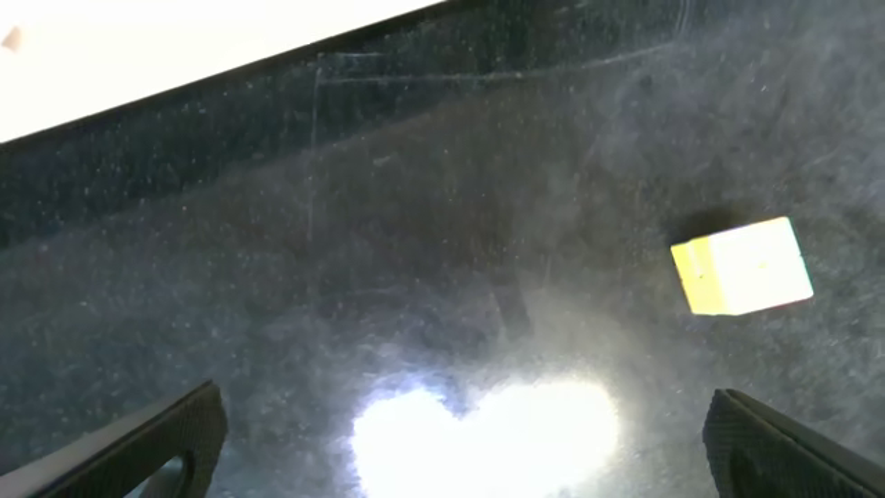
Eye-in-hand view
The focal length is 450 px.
How far apart sideways are the gripper tips and the small yellow-and-white block, and in what direction, in inches?
right by 7.2
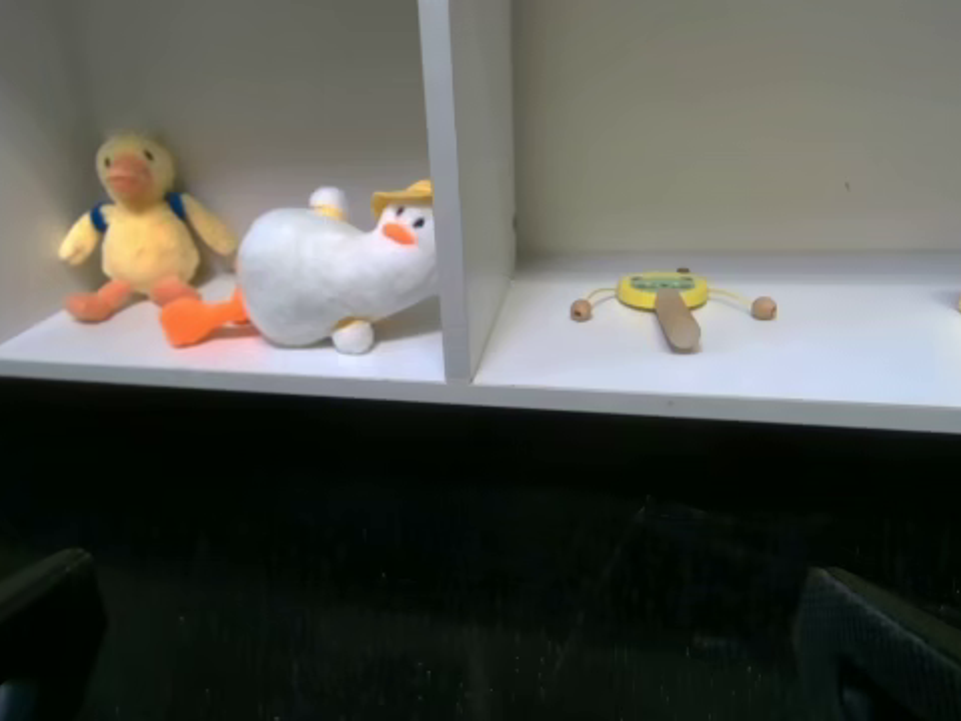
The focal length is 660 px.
How far apart sideways are the gripper tips and the rattle drum, and in what direction, in inches?
right by 5.3
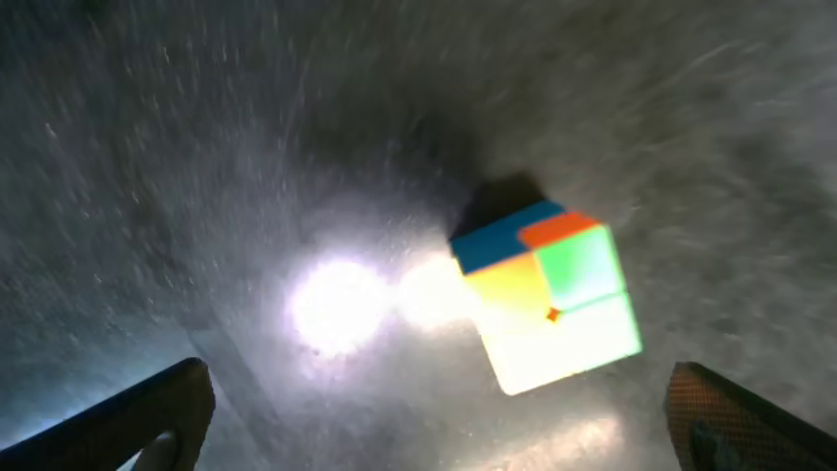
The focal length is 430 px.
How far apart sideways are the gripper tips and the multicoloured cube @ (x=549, y=308), and in what direction, in inches?
right by 1.8
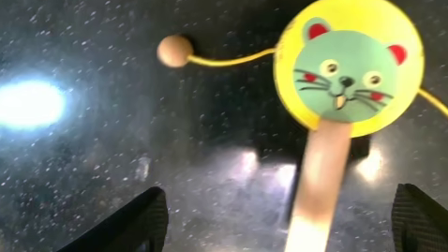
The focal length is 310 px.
How far apart sideways are the gripper tips and the rattle drum, and in what direction, in inches?
right by 1.1
